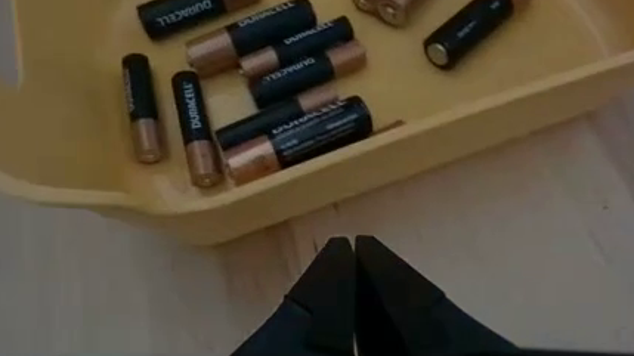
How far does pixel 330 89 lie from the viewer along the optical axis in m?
0.169

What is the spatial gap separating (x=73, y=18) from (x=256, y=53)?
66 millimetres

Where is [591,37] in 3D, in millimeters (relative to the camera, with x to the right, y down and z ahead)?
(102, -52, 183)

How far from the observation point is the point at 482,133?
0.138 meters

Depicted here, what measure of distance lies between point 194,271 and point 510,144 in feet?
0.374

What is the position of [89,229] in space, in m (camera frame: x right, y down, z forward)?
(-0.078, 0.018, 0.161)

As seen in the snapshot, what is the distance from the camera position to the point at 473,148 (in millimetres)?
153

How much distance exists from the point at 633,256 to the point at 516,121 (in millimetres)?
57

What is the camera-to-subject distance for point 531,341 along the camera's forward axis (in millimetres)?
141

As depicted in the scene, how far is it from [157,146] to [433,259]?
0.324ft

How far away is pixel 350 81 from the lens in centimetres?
17.8

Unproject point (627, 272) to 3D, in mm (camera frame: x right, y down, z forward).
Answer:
(93, 28, 148)

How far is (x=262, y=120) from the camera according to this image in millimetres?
161

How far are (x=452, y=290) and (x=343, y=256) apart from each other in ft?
0.225

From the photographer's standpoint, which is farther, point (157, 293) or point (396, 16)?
point (396, 16)

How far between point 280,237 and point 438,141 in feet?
0.195

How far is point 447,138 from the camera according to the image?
5.10 inches

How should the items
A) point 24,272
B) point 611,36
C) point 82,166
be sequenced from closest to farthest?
1. point 82,166
2. point 24,272
3. point 611,36

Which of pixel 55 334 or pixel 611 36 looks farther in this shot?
pixel 611 36

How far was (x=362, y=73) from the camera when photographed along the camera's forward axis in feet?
0.590

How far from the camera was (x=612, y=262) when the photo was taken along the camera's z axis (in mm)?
149

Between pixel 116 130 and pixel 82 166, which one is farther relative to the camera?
pixel 116 130

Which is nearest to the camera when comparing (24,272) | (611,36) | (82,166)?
(82,166)
